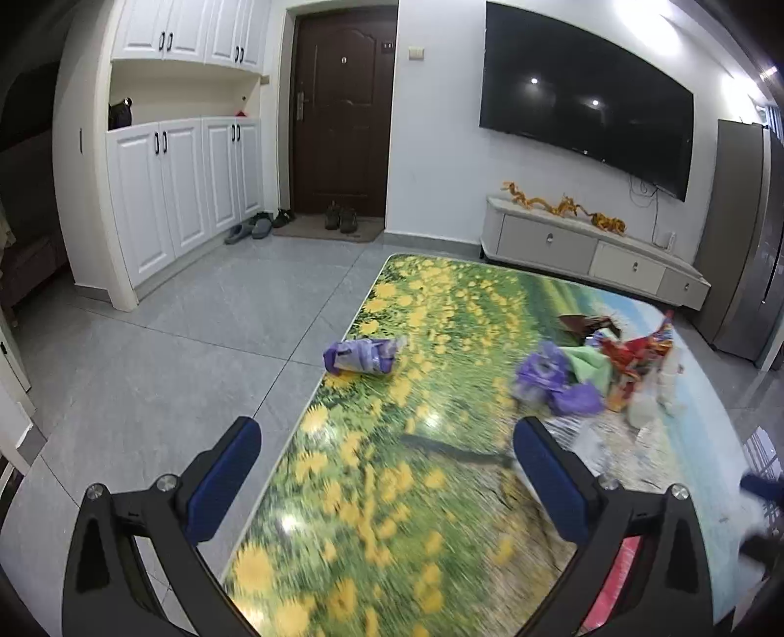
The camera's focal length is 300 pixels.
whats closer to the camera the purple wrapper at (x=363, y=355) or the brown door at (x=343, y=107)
The purple wrapper.

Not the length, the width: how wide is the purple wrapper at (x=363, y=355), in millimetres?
32 mm.

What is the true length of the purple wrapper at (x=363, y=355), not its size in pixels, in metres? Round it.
0.07 m.

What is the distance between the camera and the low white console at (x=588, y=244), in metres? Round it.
1.35 m.

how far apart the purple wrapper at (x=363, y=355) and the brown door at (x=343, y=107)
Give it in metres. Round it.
2.47 m.

